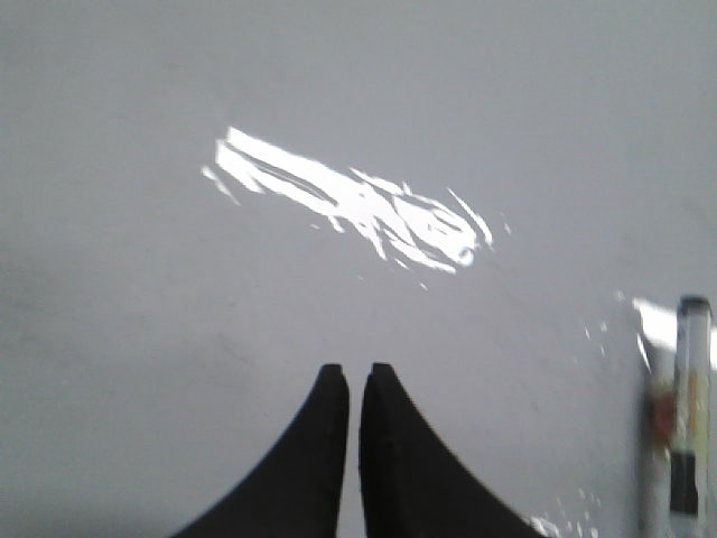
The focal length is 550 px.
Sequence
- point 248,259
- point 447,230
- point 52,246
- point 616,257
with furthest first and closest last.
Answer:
point 616,257
point 447,230
point 248,259
point 52,246

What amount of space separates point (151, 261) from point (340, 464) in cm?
16.8

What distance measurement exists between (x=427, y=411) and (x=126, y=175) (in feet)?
0.549

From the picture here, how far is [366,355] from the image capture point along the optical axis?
9.86 inches

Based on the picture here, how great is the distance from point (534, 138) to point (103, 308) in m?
0.240

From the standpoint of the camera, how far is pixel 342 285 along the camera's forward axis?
25.2cm

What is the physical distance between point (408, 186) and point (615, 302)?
0.140 meters

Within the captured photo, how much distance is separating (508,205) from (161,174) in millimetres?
177

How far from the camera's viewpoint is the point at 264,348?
0.762ft

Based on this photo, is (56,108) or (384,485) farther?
(56,108)

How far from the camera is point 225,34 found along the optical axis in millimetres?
256

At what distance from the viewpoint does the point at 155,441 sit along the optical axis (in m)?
0.208

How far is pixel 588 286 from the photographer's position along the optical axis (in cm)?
31.0

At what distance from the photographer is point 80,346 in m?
0.204

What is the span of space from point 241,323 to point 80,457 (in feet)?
0.241

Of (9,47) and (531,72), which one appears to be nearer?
(9,47)

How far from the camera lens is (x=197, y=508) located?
0.209m

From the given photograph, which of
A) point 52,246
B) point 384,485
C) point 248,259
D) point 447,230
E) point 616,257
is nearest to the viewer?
point 384,485

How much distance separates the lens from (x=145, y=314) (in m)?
0.216

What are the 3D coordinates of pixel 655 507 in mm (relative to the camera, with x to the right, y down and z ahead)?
(155, 136, 291)

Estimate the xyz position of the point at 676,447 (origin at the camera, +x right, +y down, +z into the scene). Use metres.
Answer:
(0.158, 0.100, 0.279)

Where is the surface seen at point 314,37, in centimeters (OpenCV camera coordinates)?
(-2.2, -10.3, 27.3)

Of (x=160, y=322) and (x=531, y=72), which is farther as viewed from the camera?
(x=531, y=72)
